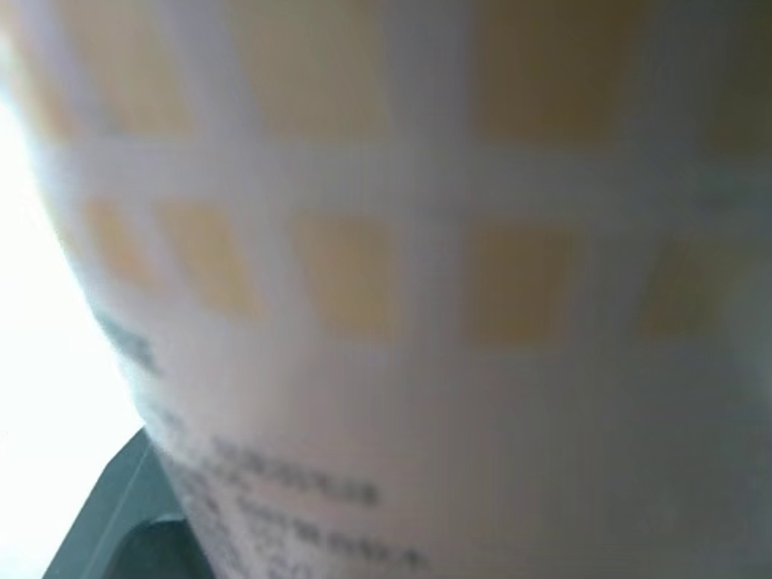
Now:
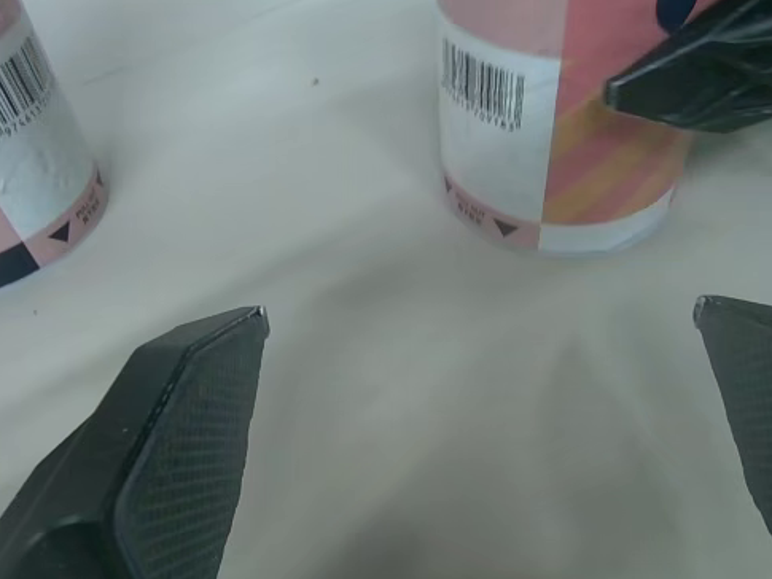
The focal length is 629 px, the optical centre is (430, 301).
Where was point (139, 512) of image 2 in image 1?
on the gripper
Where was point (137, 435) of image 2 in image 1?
on the gripper
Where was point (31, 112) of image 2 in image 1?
out of view
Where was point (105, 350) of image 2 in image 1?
out of view
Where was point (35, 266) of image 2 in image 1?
out of view
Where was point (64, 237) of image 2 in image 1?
out of view
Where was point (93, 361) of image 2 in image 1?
out of view
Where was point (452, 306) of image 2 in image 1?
out of view
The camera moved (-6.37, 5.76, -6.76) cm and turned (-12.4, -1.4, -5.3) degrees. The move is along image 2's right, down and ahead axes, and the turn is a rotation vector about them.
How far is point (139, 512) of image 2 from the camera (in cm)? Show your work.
Same point in image 1: it moves with the camera, so can't triangulate
Depth ≈ 6.0 cm
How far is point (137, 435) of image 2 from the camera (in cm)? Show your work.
Same point in image 1: it moves with the camera, so can't triangulate
Depth ≈ 6.3 cm
